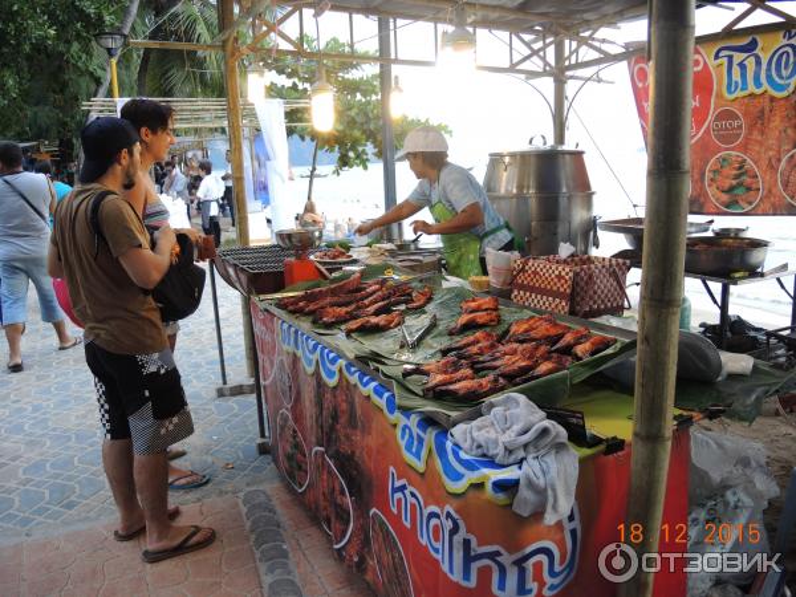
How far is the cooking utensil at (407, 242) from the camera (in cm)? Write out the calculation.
Edge pixels: (394, 246), (422, 234)
Physical size ≈ 28.7 cm
Apparent size = √((422 - 394)² + (246 - 234)²) = 30 px
Focal length ≈ 600 px
Distance from the camera = focal length · physical size / apparent size = 600 · 28.7 / 30 = 574.0 cm
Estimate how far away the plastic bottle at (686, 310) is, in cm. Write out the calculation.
Edge pixels: (685, 295), (685, 330)
Physical size ≈ 27.7 cm
Apparent size = 330 - 295 = 35 px
Distance from the camera = focal length · physical size / apparent size = 600 · 27.7 / 35 = 474.9 cm
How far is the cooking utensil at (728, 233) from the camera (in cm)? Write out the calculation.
Edge pixels: (712, 232), (747, 232)
Physical size ≈ 34.1 cm
Apparent size = 747 - 712 = 35 px
Distance from the camera = focal length · physical size / apparent size = 600 · 34.1 / 35 = 584.6 cm
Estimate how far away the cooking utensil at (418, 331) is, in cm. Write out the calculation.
Edge pixels: (433, 313), (402, 347)
Physical size ≈ 22.9 cm
Apparent size = √((433 - 402)² + (347 - 313)²) = 46 px
Distance from the camera = focal length · physical size / apparent size = 600 · 22.9 / 46 = 298.7 cm
